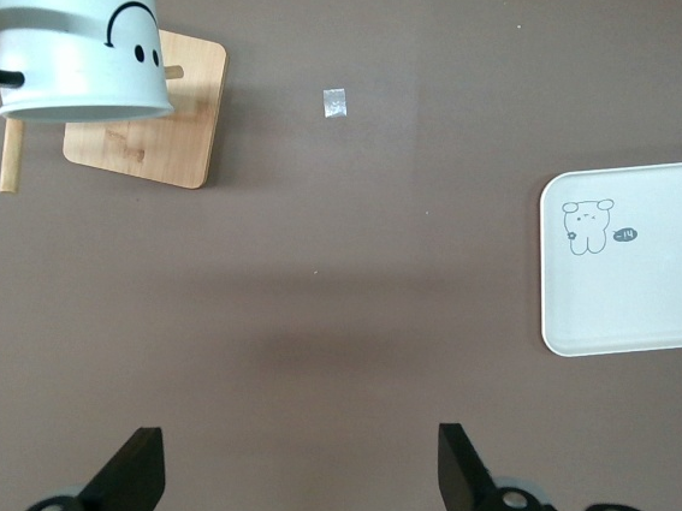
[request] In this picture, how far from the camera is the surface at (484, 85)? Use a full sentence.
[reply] The surface at (484, 85) appears at a camera distance of 51.9 centimetres.
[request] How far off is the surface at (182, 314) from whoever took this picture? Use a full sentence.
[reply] The camera depth at the surface at (182, 314) is 55.3 centimetres.
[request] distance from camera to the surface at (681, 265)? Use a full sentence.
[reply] The distance between the camera and the surface at (681, 265) comes out to 55.3 centimetres.
